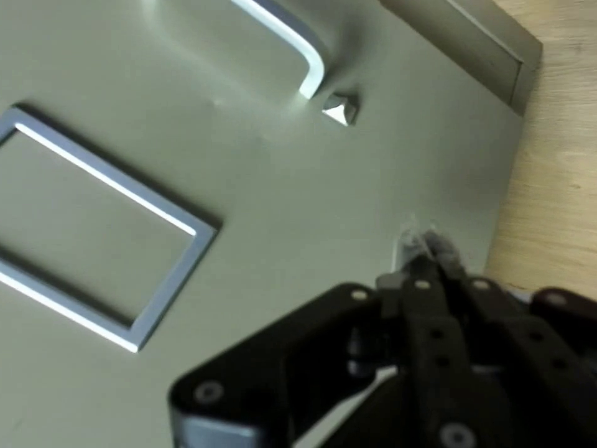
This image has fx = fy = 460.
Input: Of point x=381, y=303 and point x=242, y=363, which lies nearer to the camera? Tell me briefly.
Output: point x=242, y=363
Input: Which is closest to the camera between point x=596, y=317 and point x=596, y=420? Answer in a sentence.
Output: Point x=596, y=420 is nearer the lens.
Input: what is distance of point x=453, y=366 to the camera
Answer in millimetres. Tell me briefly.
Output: 86 millimeters.
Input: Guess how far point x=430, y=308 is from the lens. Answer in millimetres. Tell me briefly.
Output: 114 millimeters.
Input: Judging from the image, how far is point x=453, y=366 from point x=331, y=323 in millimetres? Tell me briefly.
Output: Roughly 32 millimeters.
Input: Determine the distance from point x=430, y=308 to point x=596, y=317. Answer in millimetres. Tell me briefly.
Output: Just about 39 millimeters.
